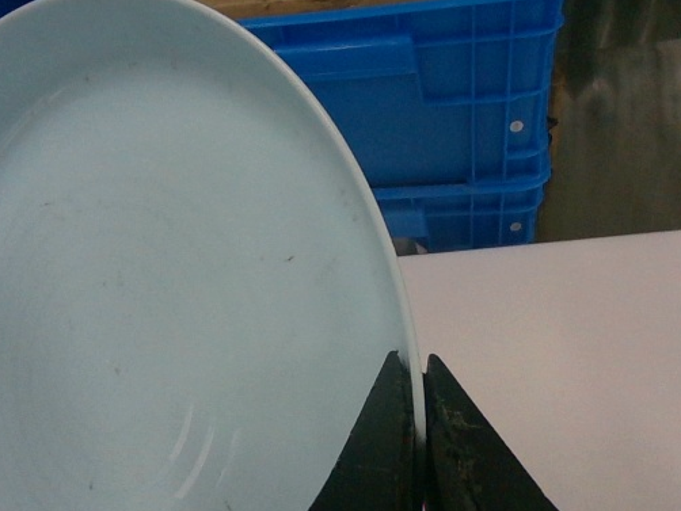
Input: Of the spot at pixel [229, 335] and the spot at pixel [498, 52], which is a longer way from the camera?
Options: the spot at pixel [229, 335] | the spot at pixel [498, 52]
Output: the spot at pixel [498, 52]
Input: How far into the scene is the spot at pixel [109, 130], counting from the camera?
Options: 0.140 metres | 0.073 metres | 0.038 metres
Output: 0.140 metres
Input: In terms of depth, which comes first from the camera: the spot at pixel [174, 136] or the spot at pixel [608, 346]?
Options: the spot at pixel [174, 136] | the spot at pixel [608, 346]
Output: the spot at pixel [174, 136]
Input: how far is the spot at pixel [174, 136] from the spot at pixel [498, 52] in real life
Options: 0.607 metres | 0.321 metres | 1.148 metres | 2.172 metres
Output: 0.321 metres
Input: How far away does the spot at pixel [532, 30] sit from the point where this was shot?
Options: 0.189 metres | 0.373 metres
Output: 0.373 metres
